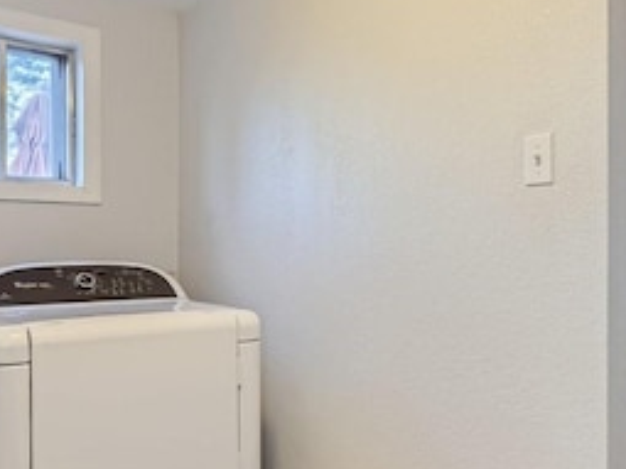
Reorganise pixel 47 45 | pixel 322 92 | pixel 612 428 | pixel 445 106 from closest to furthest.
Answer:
pixel 612 428 < pixel 445 106 < pixel 322 92 < pixel 47 45

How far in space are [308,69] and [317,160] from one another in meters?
0.31

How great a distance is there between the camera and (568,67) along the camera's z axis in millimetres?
1442

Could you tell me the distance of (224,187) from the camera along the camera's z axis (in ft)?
8.65

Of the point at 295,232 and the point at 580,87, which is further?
the point at 295,232

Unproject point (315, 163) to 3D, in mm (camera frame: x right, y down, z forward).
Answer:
(13, -231, 2157)

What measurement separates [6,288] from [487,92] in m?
1.61

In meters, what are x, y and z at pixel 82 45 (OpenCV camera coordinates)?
(-0.92, -0.76, 2.71)

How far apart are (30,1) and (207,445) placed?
71.4 inches

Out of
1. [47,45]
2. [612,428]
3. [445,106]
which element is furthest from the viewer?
[47,45]

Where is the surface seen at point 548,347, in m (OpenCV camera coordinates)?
(0.54, 0.26, 1.47)

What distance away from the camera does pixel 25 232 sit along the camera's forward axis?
8.47ft

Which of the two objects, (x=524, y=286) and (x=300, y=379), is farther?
(x=300, y=379)

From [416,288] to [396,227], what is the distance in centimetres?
19

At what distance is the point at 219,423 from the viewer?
1938 mm

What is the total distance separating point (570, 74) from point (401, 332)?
0.81 m

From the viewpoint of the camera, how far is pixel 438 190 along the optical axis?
1.73 meters

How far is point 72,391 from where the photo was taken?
1694 millimetres

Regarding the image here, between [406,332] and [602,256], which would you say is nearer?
[602,256]

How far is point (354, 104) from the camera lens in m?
2.00

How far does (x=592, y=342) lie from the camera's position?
4.55 feet

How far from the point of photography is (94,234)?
274 centimetres

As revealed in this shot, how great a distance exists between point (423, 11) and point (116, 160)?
5.06 feet
